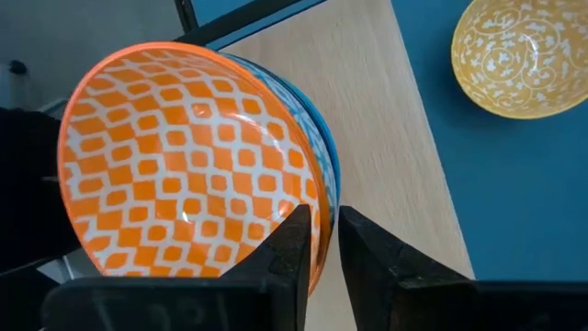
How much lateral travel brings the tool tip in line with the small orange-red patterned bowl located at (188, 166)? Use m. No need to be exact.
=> Left 0.07 meters.
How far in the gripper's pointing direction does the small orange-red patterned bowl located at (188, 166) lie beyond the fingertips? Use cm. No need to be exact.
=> Around 5 centimeters.
